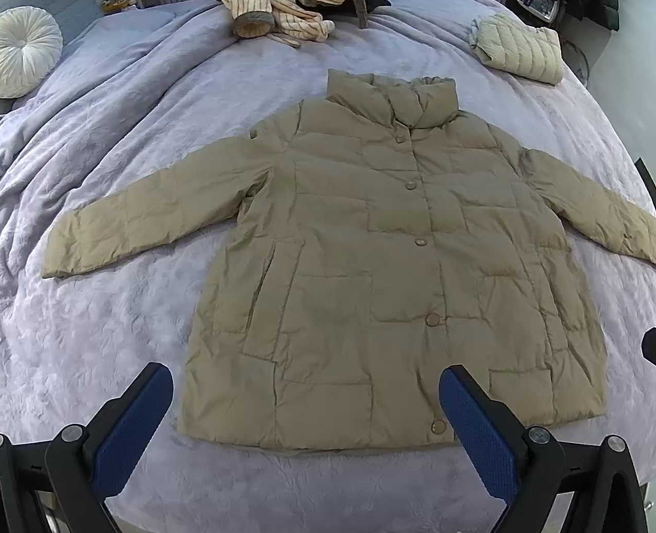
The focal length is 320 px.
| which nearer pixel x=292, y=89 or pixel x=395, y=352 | pixel x=395, y=352 |
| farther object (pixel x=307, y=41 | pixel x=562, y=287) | pixel x=307, y=41 |
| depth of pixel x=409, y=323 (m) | 0.344 |
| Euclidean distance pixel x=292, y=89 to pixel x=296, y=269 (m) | 0.423 |
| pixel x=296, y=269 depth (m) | 0.381 |
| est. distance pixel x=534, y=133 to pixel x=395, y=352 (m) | 0.589 |
